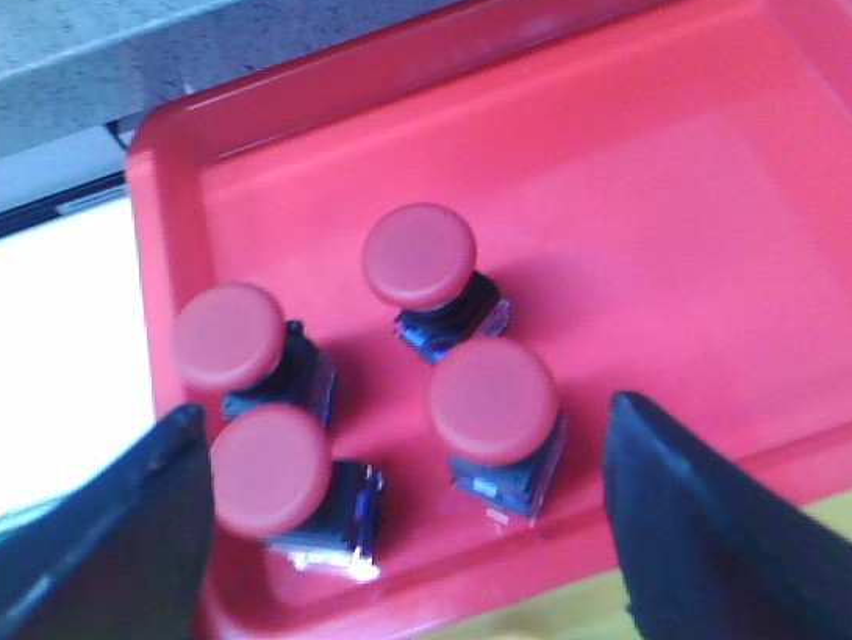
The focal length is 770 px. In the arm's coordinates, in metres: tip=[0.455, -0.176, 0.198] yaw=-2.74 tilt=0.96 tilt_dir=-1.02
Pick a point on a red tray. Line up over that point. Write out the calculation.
Red tray: at (662, 124)
Going straight down, the gripper lands at: (525, 615)
Gap right in the image ≈ 0.079 m
Gap up in the image ≈ 0.198 m
Image right, in the arm's axes = (cos(yaw), sin(yaw)) = (cos(-2.74), sin(-2.74)) = (-0.920, -0.391)
Image up, in the arm's axes = (-sin(yaw), cos(yaw)) = (0.391, -0.920)
Move = gap right · image right + gap up · image up = 0.079 · (-0.920, -0.391) + 0.198 · (0.391, -0.920) = (0.005, -0.213) m
Target = tip + move = (0.455, -0.176) + (0.005, -0.213) = (0.460, -0.389) m
Length of the move = √(0.005² + (-0.213)²) = 0.213 m
Already lined up (within 0.02 m)? 0.213 ≥ 0.02, so no
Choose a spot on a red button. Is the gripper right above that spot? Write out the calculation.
Red button: at (272, 463)
Going straight down, the gripper lands at: (525, 615)
Gap right in the image ≈ -0.063 m
Gap up in the image ≈ 0.033 m
Image right, in the arm's axes = (cos(yaw), sin(yaw)) = (cos(-2.74), sin(-2.74)) = (-0.920, -0.391)
Image up, in the arm's axes = (-sin(yaw), cos(yaw)) = (0.391, -0.920)
Move = gap right · image right + gap up · image up = -0.063 · (-0.920, -0.391) + 0.033 · (0.391, -0.920) = (0.071, -0.006) m
Target = tip + move = (0.455, -0.176) + (0.071, -0.006) = (0.526, -0.182) m
Length of the move = √(0.071² + (-0.006)²) = 0.071 m
Lined up (within 0.02 m)? 0.071 ≥ 0.02, so no
